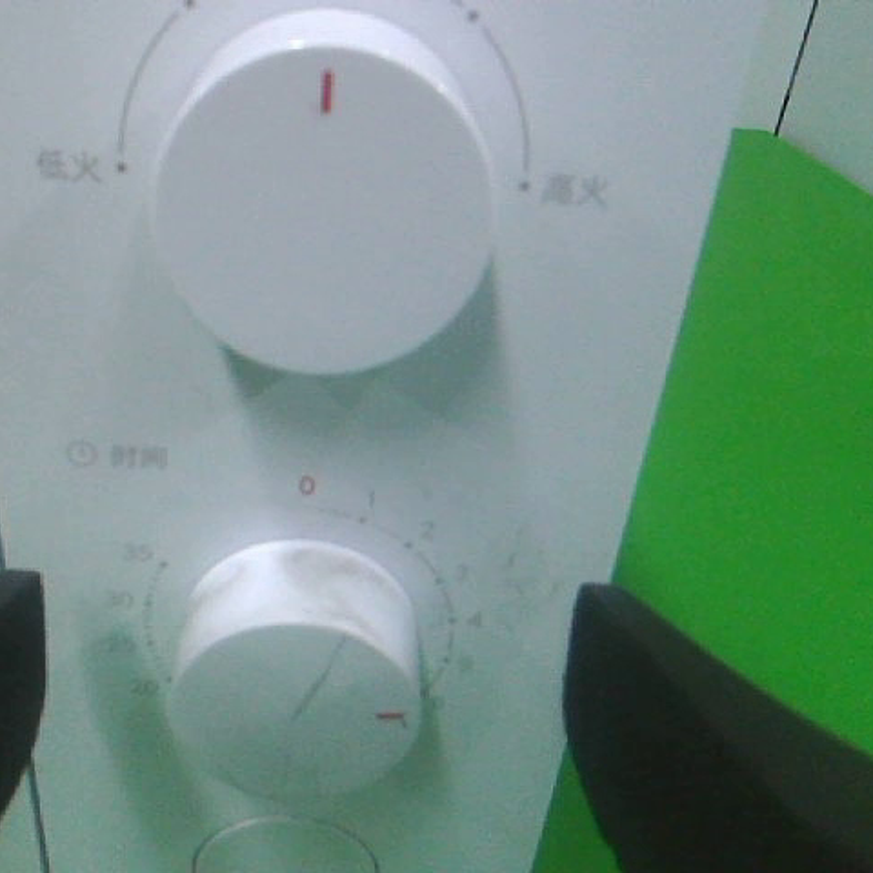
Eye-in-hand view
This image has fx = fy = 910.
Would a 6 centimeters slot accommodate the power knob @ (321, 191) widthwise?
Yes
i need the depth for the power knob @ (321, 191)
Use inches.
3.6 inches
